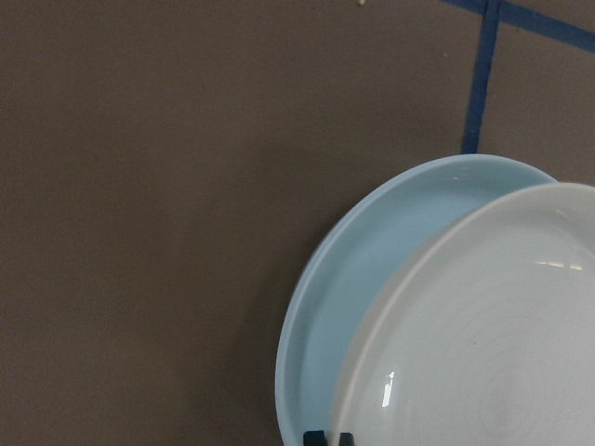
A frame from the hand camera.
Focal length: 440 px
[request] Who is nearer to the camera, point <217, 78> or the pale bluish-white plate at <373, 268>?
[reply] point <217, 78>
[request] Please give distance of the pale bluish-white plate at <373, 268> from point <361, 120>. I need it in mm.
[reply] 73 mm
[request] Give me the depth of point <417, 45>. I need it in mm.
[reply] 213 mm
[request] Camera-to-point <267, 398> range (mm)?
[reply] 218 mm
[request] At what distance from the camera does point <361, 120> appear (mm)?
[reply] 212 mm
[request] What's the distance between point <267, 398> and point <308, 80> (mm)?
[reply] 154 mm
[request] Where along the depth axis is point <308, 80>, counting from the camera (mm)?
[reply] 200 mm
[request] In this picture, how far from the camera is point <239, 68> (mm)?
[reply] 189 mm
